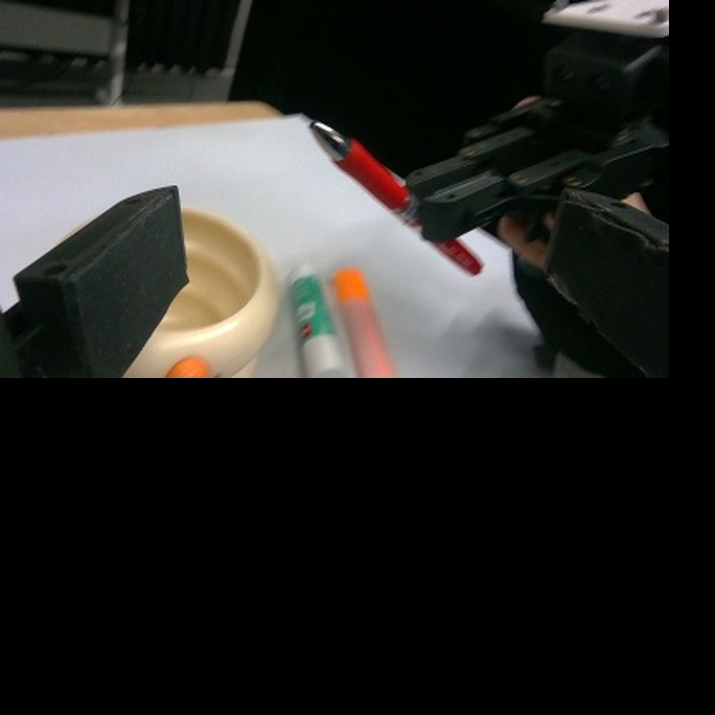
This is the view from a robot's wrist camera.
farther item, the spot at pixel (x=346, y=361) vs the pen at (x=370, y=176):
the spot at pixel (x=346, y=361)
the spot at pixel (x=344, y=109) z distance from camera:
137.9 cm
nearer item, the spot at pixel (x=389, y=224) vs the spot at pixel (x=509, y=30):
the spot at pixel (x=389, y=224)
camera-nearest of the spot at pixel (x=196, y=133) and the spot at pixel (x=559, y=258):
the spot at pixel (x=559, y=258)
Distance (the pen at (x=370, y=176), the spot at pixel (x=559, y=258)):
7.2 cm
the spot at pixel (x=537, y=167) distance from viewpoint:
17.8 cm
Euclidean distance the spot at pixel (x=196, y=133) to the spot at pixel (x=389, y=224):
28.0 cm
